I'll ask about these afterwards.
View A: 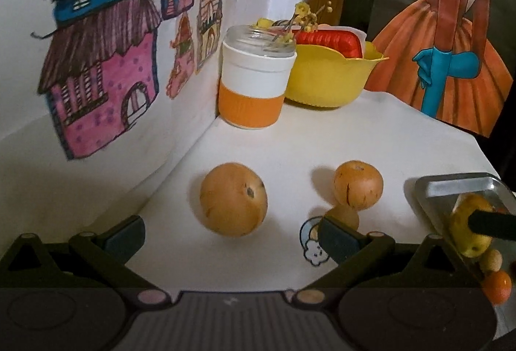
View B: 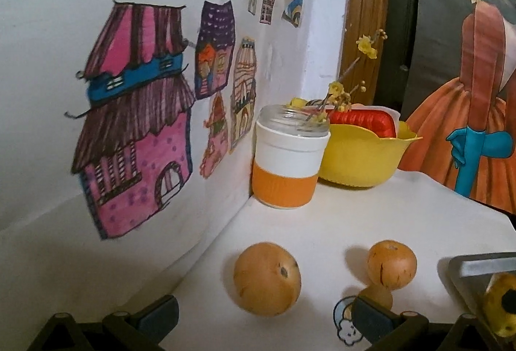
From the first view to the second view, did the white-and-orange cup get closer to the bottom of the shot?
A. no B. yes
B
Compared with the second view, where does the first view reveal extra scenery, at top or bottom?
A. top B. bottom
B
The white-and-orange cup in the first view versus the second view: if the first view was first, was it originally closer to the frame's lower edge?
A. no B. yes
A
